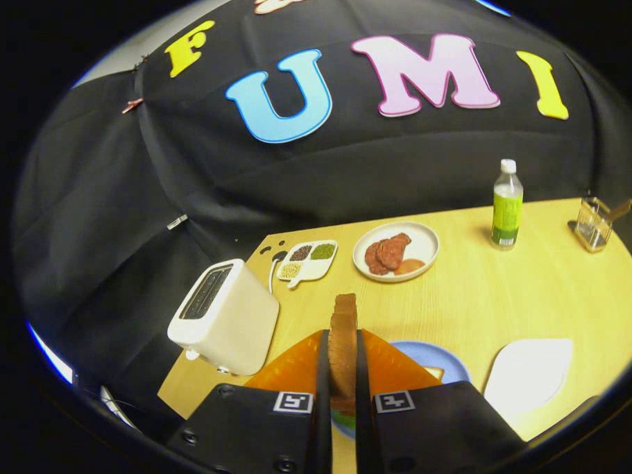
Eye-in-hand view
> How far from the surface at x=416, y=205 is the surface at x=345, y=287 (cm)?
37 cm
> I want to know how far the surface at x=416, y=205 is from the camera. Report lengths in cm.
63 cm
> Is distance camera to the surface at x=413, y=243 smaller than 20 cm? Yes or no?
no
